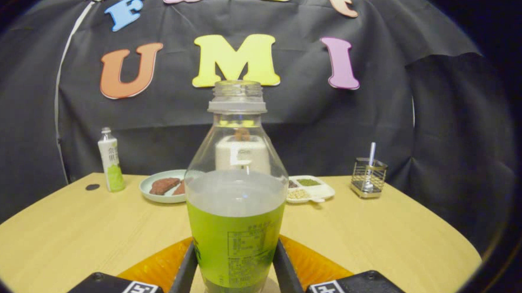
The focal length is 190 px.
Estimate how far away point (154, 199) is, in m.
0.406
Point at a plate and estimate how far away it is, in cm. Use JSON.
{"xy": [177, 173], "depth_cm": 57.4}
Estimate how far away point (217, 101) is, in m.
0.102
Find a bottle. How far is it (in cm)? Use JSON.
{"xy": [235, 176], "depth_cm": 9.8}
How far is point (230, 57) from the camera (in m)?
0.614
